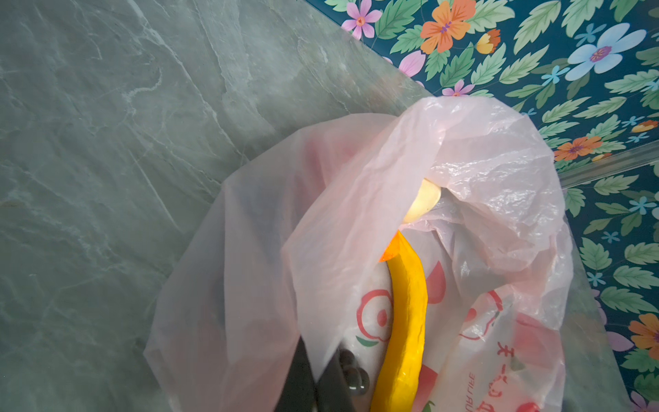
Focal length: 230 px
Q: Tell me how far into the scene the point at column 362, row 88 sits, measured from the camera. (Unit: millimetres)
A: 331 millimetres
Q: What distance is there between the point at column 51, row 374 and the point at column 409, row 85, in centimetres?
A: 50.1 centimetres
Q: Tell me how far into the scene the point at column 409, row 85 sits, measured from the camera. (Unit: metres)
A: 0.403 metres
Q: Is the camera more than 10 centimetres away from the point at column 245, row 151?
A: yes
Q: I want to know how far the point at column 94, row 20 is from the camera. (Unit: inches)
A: 7.2 inches
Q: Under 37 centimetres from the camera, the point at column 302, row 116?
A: yes
